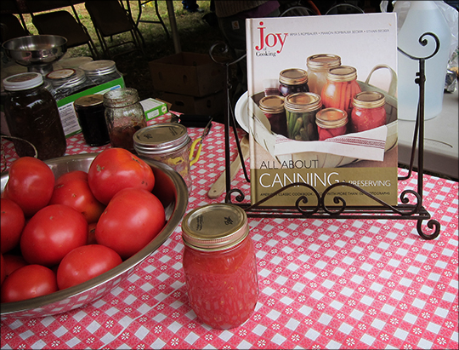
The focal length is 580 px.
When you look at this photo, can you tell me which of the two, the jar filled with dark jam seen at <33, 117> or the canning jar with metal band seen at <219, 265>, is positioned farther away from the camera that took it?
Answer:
The jar filled with dark jam
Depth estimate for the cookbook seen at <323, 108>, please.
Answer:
Around 74.8 centimeters
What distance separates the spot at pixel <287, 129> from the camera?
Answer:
Around 75.8 centimeters
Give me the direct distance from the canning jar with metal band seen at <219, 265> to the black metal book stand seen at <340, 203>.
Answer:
Around 22.4 centimeters
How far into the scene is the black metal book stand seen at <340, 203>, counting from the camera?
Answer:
Around 76.5 centimeters
